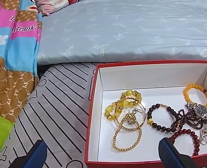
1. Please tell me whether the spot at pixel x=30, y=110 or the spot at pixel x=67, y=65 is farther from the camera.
The spot at pixel x=67, y=65
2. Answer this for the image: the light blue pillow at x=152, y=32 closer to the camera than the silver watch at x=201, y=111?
No
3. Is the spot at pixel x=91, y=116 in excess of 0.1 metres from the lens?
Yes
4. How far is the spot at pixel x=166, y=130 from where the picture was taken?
0.226 metres
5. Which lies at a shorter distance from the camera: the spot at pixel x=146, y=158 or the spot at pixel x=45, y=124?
The spot at pixel x=146, y=158
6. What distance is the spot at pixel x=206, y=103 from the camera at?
0.259 metres
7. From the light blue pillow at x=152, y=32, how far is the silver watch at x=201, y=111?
0.288 metres
